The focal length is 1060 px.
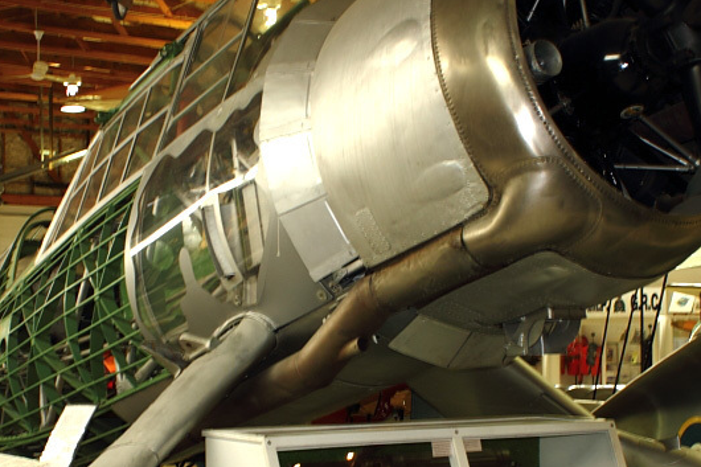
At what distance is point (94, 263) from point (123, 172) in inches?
18.0

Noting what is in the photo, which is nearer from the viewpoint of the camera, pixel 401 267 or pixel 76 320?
pixel 401 267

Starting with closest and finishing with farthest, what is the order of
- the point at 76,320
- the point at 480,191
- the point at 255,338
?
the point at 480,191 < the point at 255,338 < the point at 76,320

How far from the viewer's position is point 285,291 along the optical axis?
13.0ft

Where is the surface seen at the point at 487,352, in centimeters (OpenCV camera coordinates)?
(52, 45, 402)

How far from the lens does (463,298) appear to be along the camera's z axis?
12.2ft

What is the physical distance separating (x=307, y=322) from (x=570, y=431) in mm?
1196

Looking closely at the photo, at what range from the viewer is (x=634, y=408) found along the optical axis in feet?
20.6

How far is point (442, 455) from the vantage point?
395 centimetres

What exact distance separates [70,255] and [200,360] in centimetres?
145

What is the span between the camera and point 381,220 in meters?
3.56

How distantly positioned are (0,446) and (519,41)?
151 inches

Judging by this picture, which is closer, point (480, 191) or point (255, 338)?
point (480, 191)

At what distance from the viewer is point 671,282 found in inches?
694

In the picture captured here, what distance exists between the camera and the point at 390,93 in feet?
11.4

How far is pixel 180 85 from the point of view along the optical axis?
4791 mm

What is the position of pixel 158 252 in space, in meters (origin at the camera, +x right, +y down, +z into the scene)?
(-0.80, 0.08, 4.43)

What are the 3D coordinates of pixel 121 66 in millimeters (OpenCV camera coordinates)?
(-4759, -3432, 22245)

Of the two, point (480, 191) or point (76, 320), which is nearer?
point (480, 191)

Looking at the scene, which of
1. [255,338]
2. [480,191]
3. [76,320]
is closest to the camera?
[480,191]

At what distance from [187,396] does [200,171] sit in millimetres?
973

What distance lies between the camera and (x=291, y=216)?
381 cm

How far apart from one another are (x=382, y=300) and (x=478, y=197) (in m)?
0.51
